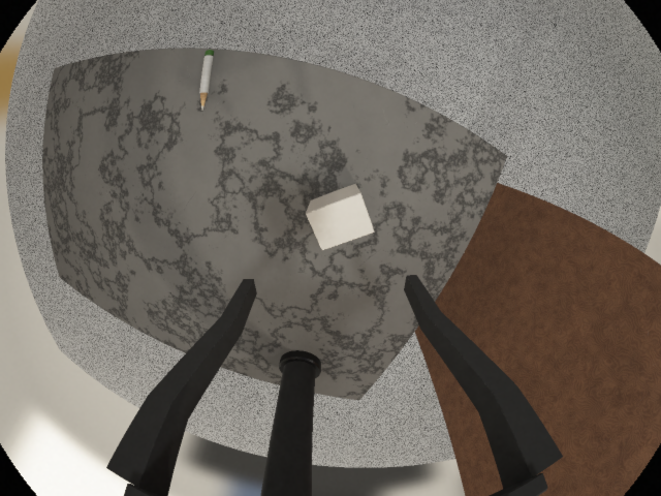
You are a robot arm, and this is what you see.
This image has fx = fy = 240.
Question: In the wrist view, how should the gripper be shifted to sit in line with the marker?
Answer: Slide 16.8 centimeters left and 17.7 centimeters up.

Question: how much do we shift the wrist sideways to center the fingers on the block
Answer: Roughly 1.2 centimeters right for the block.

Question: The gripper tips — how far from pixel (x=341, y=234)?
Answer: The gap is 16.0 centimeters.

Question: So if I just push forward from here, do I pass within 2 centimeters of pixel (x=331, y=241)? (yes/no)
Answer: no

